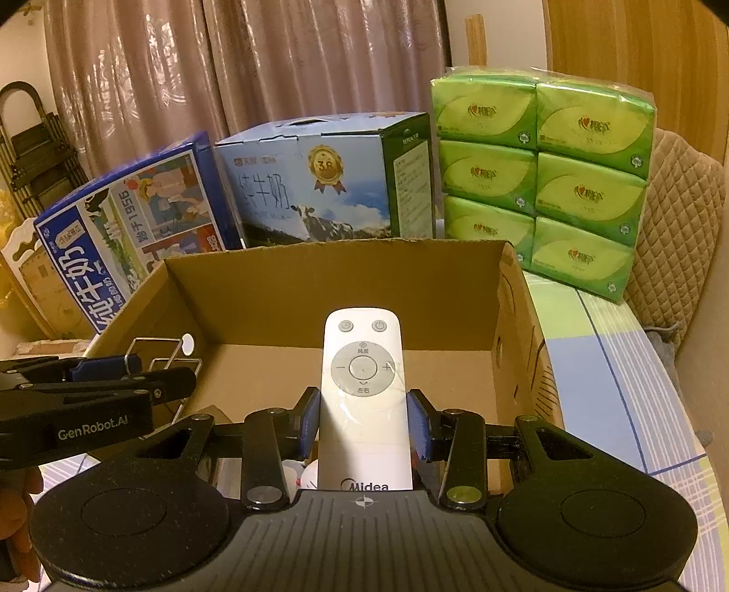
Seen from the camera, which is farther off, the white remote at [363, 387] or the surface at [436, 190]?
surface at [436, 190]
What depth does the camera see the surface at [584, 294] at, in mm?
370
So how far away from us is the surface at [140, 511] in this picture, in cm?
4.4
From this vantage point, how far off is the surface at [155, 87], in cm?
101.0
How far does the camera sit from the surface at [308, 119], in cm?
41.0
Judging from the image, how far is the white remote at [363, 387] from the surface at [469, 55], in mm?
925
